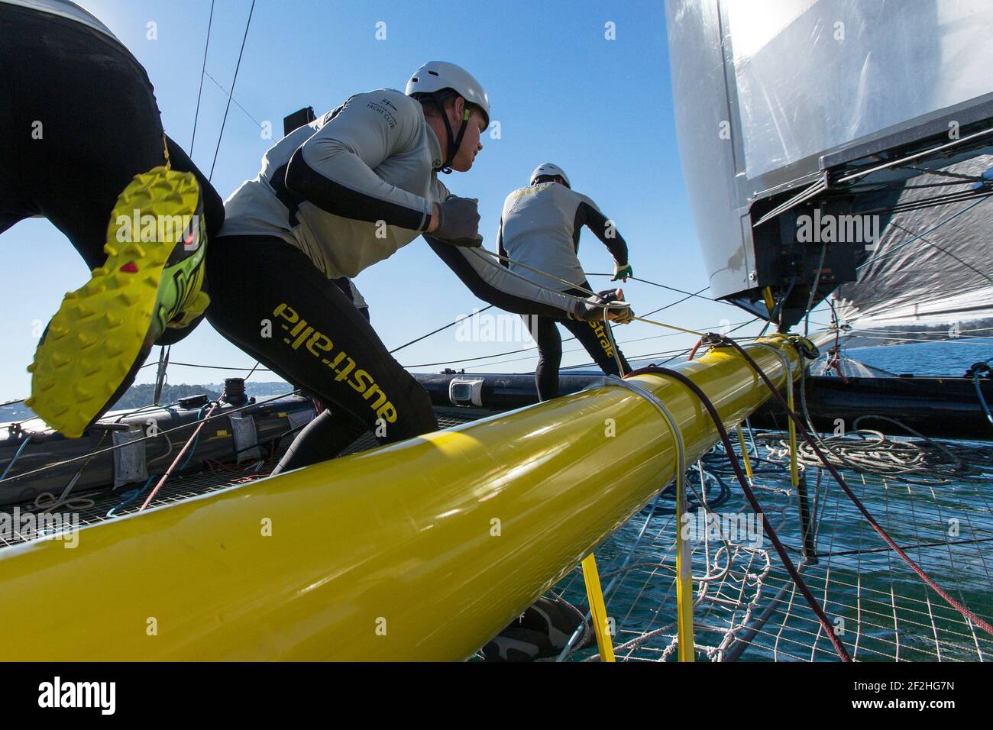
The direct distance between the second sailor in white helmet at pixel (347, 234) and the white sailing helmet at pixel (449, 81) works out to 0.7 metres.
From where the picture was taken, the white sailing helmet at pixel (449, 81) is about 2.1 metres away.
